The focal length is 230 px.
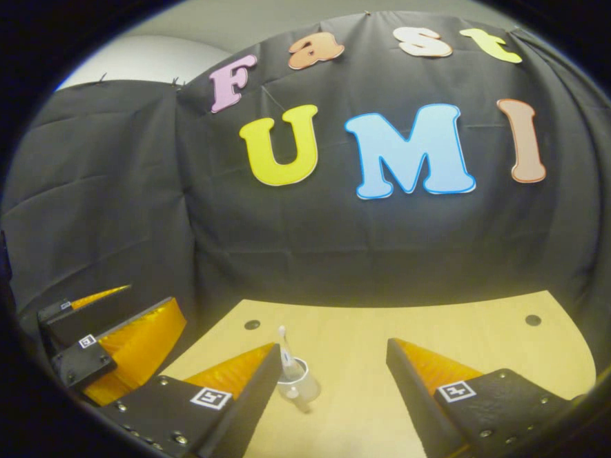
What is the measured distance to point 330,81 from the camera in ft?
2.071

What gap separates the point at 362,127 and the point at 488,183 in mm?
417

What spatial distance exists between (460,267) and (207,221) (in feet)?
3.326

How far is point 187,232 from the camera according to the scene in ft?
3.261

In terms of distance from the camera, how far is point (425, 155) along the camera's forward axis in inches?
20.45

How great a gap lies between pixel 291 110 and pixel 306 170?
0.284 meters

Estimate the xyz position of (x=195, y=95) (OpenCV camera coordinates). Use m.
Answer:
(-0.656, -0.868, 0.922)

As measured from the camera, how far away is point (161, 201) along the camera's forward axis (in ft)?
3.113

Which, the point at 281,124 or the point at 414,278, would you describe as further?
the point at 281,124

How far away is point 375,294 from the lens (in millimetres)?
670

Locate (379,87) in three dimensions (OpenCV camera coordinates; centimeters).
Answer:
(21.7, -52.3, 54.6)

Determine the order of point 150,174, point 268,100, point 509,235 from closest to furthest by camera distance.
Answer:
point 509,235, point 268,100, point 150,174

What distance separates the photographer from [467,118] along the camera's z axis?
0.437m

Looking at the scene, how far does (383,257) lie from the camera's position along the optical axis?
63.4cm

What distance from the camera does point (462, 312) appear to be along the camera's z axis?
18.94 inches

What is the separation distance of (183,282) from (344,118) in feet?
3.433

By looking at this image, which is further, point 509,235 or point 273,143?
point 273,143
